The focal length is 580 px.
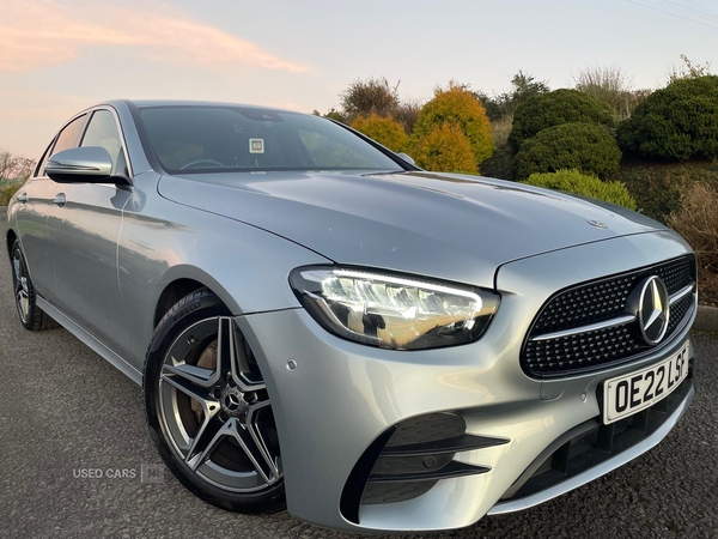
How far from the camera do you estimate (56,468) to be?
2.16 m

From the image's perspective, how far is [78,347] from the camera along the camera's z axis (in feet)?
11.9

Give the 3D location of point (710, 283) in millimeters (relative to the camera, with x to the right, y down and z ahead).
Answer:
(2636, 103, 4363)

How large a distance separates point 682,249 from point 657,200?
586cm

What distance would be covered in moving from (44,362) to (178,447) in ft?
6.27

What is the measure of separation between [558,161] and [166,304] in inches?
278

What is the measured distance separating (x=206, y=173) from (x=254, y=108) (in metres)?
0.97

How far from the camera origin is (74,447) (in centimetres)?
233

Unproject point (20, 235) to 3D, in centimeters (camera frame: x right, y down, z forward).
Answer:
(-223, -22, 383)

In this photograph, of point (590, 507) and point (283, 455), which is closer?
point (283, 455)

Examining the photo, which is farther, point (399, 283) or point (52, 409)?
point (52, 409)

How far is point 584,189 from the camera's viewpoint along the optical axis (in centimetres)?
630

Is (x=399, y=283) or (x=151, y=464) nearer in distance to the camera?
(x=399, y=283)

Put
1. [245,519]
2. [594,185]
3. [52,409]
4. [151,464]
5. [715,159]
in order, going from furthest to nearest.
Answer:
[715,159] > [594,185] > [52,409] > [151,464] > [245,519]

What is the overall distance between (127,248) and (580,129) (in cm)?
754

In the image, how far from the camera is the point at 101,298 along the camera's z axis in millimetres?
2504

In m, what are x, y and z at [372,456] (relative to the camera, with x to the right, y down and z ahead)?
(0.03, 0.45, 1.39)

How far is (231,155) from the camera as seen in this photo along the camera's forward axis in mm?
2645

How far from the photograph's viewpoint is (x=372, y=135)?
11641 millimetres

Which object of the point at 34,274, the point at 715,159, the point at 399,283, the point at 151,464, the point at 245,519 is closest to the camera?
the point at 399,283

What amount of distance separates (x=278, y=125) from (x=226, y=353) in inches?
66.1

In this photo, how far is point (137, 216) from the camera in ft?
7.22

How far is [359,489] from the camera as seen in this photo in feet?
4.64
